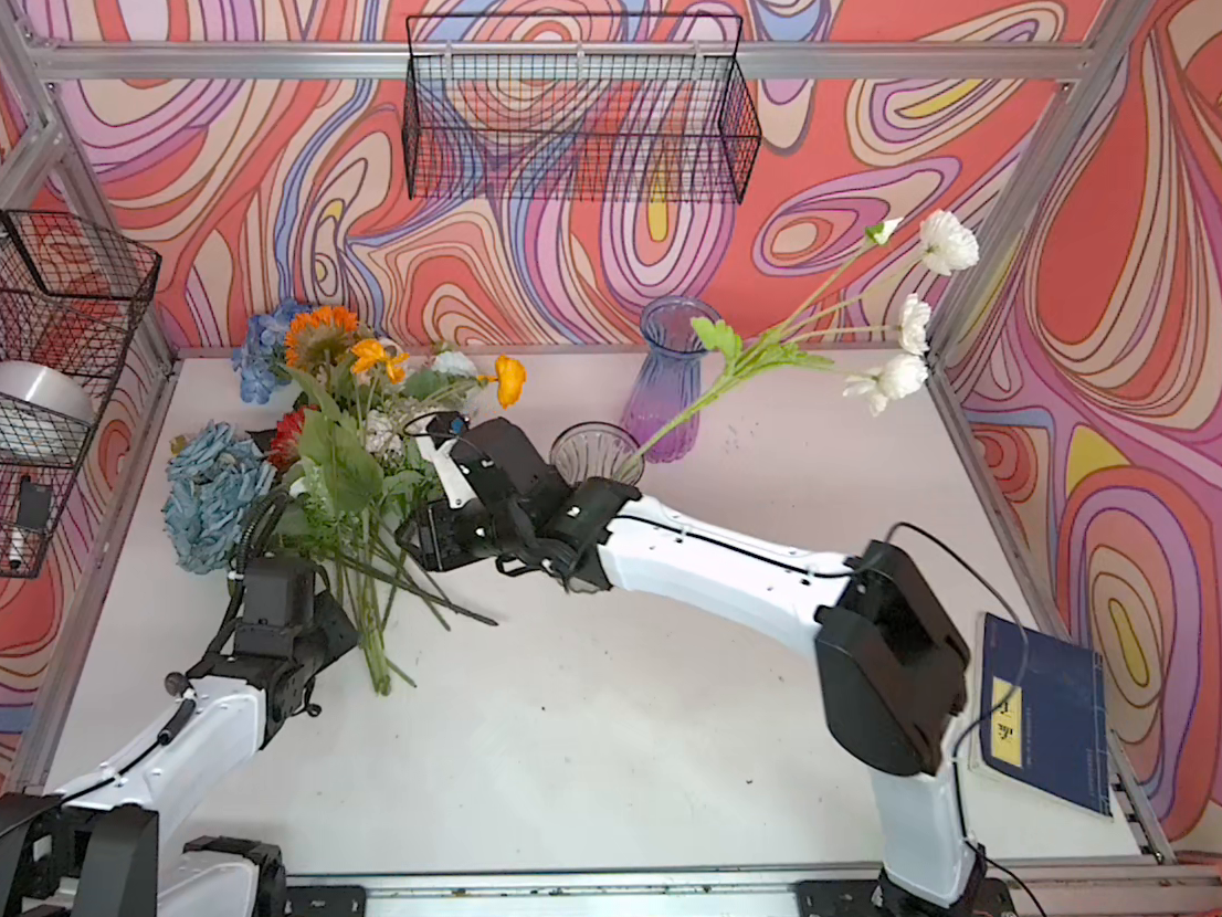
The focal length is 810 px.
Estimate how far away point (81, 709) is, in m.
0.888
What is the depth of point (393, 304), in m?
1.219
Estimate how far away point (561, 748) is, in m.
0.858
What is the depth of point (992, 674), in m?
0.892
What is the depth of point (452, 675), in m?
0.924
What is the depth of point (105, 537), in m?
1.073
